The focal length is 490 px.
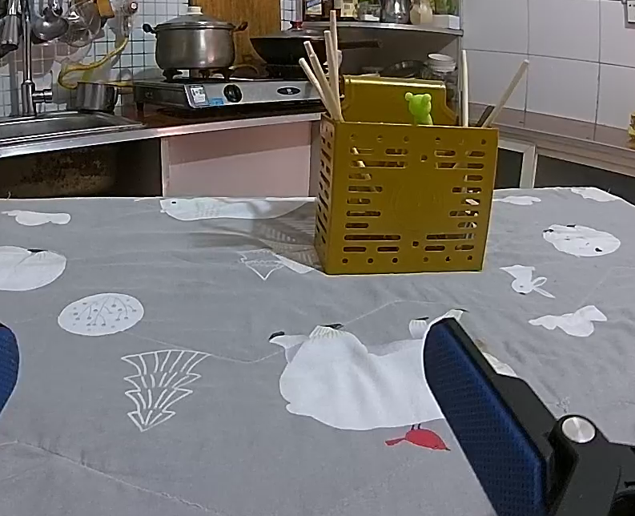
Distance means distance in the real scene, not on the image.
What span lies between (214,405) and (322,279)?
0.177m

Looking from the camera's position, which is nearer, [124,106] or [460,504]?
[460,504]

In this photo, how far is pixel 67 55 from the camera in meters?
1.327

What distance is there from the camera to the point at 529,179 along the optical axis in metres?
1.407

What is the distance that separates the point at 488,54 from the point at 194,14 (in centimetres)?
129.4

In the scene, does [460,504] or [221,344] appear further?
[221,344]

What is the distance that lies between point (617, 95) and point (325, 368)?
1.873 meters

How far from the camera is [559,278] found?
0.431 metres

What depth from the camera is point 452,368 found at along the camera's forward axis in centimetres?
10.4

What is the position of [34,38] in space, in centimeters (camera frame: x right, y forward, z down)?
(-82.8, 118.7, -64.3)

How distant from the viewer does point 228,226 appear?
502mm

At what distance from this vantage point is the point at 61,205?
0.524m

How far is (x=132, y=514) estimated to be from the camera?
18.0cm

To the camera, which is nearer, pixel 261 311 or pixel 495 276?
pixel 261 311

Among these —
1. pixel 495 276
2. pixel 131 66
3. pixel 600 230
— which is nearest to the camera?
pixel 495 276

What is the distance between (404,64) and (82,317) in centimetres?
215.4

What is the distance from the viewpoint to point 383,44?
7.109ft

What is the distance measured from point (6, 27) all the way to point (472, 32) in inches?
72.81

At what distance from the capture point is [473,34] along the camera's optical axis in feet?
6.427

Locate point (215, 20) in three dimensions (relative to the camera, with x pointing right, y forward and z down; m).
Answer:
(-0.285, 1.313, -0.696)

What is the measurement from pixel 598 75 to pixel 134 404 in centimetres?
199.4

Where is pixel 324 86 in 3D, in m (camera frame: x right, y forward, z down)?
(0.008, 0.360, -0.128)

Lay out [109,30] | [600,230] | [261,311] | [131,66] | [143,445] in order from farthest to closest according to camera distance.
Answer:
[131,66] → [109,30] → [600,230] → [261,311] → [143,445]
